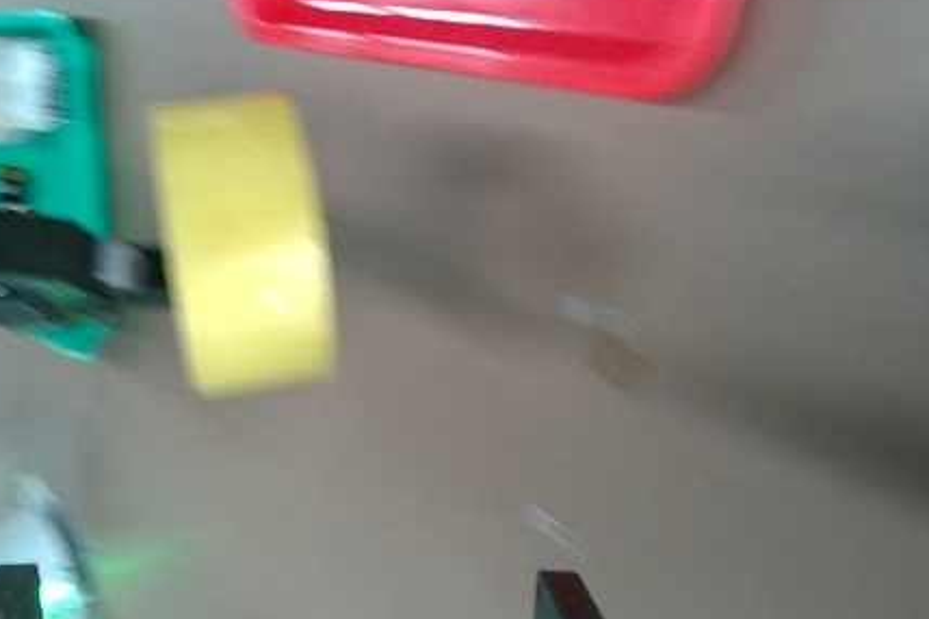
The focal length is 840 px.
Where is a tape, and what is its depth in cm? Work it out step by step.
Position in the image: (247, 256)
Edge pixels: (224, 98), (266, 388)
Span in the image = √((266 - 224)² + (388 - 98)²) = 293 px
True span ≈ 11.6 cm
Distance = focal length · true span / span in the image = 840 · 11.6 / 293 = 33.3 cm
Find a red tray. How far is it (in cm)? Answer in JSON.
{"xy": [542, 9], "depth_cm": 41.9}
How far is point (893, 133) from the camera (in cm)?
32.0
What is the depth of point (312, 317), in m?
0.314
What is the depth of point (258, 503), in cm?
69.7
